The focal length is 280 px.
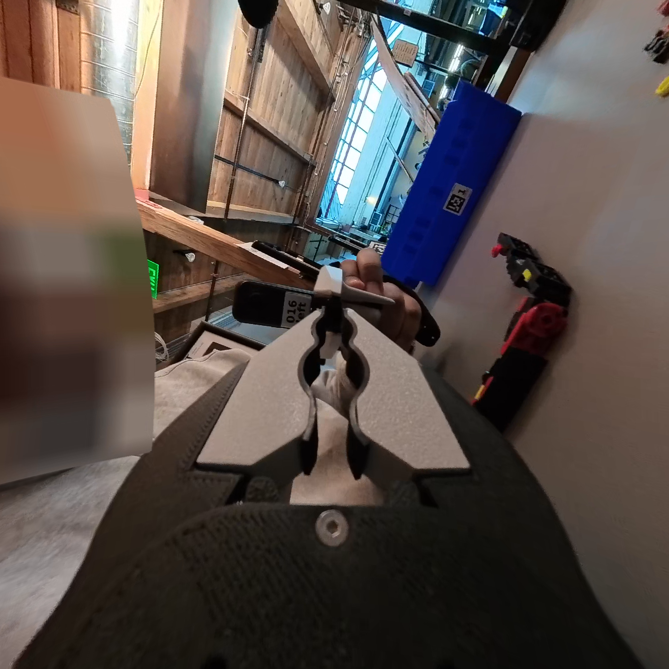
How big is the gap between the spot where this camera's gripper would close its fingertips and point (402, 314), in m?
0.114

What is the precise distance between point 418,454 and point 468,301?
0.247m

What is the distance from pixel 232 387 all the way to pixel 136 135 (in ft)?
9.455

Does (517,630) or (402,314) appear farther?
(402,314)

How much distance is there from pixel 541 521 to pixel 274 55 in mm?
5496

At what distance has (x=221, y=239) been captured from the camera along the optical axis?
2.146m

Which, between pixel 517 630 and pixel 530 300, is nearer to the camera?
pixel 517 630

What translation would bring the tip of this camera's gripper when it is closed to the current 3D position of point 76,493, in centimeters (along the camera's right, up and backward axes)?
(-21.2, -14.5, -7.7)

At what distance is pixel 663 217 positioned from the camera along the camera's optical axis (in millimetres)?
103

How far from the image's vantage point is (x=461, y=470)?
0.064 meters

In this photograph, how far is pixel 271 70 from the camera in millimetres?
3944

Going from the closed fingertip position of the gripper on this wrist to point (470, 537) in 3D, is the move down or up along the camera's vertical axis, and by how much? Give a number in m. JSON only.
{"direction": "down", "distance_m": 0.050}

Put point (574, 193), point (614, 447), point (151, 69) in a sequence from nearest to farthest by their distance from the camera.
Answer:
point (614, 447) → point (574, 193) → point (151, 69)

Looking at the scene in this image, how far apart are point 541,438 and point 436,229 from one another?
16.21 inches

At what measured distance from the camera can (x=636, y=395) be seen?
85 millimetres

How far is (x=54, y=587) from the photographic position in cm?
17.3

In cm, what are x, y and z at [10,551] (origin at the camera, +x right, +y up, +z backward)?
(-21.6, -14.5, -18.8)

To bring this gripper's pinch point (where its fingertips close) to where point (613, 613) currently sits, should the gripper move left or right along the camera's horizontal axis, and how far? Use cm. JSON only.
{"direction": "right", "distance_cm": 6.7}

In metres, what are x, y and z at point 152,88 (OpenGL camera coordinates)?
(-1.322, 1.781, -2.034)

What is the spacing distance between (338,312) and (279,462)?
0.092m

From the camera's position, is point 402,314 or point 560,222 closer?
point 560,222

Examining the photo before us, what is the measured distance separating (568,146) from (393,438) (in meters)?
0.266

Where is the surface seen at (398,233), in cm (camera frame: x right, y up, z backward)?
(10.5, 16.6, -46.2)

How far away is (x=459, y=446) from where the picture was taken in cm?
6.8

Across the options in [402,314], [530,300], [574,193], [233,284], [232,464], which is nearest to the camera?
[232,464]

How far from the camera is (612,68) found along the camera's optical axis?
194 millimetres

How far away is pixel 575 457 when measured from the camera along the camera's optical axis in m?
0.095
